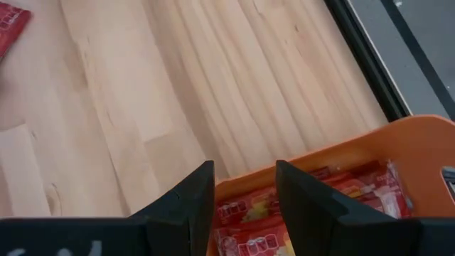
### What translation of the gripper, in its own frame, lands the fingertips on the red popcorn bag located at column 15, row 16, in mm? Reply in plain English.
Should be 316 mm to the left, 92 mm up and 272 mm forward.

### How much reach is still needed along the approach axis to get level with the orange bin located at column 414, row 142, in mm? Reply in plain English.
129 mm in the pointing direction.

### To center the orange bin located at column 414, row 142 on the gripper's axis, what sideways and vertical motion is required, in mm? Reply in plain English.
To line the gripper up with the orange bin located at column 414, row 142 in its own frame, it should move 193 mm to the right and 44 mm down.

